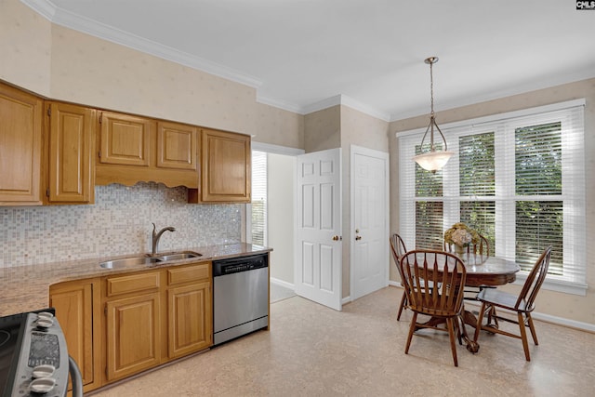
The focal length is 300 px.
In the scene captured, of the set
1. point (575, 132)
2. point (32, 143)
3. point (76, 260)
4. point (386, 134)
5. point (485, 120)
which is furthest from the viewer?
point (386, 134)

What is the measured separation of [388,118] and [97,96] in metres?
3.89

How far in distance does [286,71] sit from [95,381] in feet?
10.3

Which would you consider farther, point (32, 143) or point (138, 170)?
point (138, 170)

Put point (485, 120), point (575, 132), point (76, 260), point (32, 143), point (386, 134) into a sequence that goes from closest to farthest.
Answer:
1. point (32, 143)
2. point (76, 260)
3. point (575, 132)
4. point (485, 120)
5. point (386, 134)

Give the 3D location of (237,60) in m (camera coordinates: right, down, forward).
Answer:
(-0.59, -1.36, 2.91)

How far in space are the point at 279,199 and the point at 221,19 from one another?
9.72ft

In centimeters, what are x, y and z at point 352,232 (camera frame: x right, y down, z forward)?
(75, 46, 399)

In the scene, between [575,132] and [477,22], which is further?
[575,132]

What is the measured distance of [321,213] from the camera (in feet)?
13.0

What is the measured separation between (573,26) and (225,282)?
3599 mm

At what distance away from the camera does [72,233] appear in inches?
96.1

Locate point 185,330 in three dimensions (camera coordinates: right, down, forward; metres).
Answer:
(-0.96, 1.14, 2.54)

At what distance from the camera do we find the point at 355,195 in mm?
4055

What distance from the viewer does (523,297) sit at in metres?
2.55

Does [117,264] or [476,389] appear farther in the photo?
[117,264]

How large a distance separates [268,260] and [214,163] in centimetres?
115

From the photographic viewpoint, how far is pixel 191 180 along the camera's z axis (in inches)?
112

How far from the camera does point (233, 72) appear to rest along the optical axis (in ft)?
10.3

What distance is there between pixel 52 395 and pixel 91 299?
1461mm

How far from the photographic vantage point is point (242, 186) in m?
3.25

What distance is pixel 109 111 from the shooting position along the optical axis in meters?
2.39

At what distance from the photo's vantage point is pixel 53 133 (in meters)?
2.13
